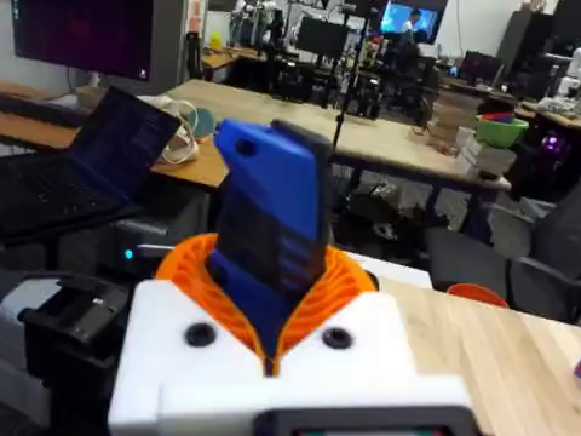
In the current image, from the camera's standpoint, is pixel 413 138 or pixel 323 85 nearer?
pixel 413 138

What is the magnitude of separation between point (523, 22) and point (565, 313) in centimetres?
513.0

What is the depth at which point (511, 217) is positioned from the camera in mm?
3373

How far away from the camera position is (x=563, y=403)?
0.713m

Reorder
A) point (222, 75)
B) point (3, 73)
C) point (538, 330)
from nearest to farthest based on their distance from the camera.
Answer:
point (538, 330), point (3, 73), point (222, 75)

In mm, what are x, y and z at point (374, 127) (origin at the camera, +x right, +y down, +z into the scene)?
(478, -519, 2577)

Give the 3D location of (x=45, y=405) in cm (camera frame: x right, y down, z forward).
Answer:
(-20.7, 15.9, 36.3)

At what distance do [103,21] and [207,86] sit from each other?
938 millimetres

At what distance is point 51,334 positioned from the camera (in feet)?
1.050

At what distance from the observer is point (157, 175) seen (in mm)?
1294

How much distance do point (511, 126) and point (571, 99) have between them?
3279 millimetres

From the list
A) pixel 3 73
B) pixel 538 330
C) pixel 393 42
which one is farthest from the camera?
pixel 393 42

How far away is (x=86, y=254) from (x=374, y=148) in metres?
1.412

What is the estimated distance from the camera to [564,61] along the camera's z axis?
495.7 cm

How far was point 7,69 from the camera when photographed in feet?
7.022

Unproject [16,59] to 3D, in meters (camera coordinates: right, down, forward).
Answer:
(-1.413, -0.816, 2.175)

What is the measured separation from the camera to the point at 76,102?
1.715m

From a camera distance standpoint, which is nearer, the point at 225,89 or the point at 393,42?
the point at 225,89

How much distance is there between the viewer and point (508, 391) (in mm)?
707

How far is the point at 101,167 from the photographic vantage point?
3.068 feet

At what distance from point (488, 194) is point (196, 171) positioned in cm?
134.4

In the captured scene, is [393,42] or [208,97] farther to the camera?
[393,42]

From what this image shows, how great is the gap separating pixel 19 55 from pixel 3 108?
1.064ft
